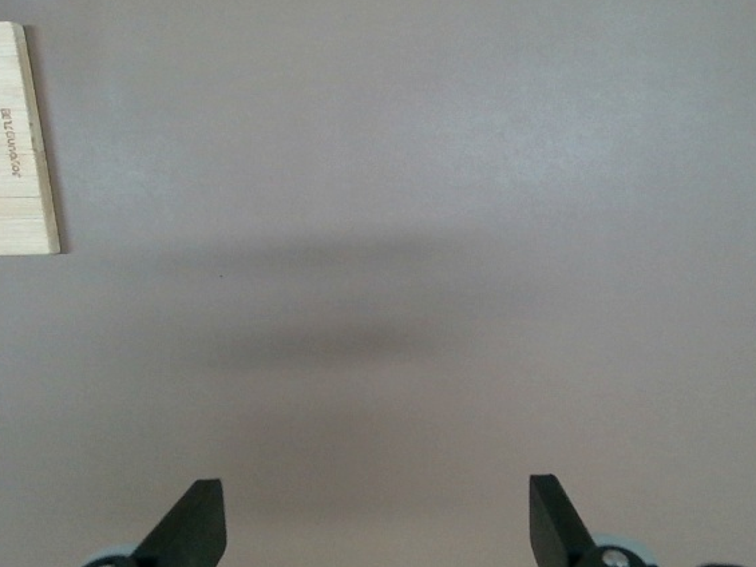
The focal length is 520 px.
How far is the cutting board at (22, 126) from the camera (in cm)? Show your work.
Physical span ≈ 23.9 cm
Edge pixels: (22, 26), (22, 254)
Span in the image = 254 − 26 = 228 px
Distance from the camera = focal length × physical span ÷ span in the image = 520 × 23.9 ÷ 228 = 54.5 cm
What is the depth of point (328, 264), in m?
0.57
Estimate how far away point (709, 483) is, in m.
0.58
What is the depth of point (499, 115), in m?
0.52
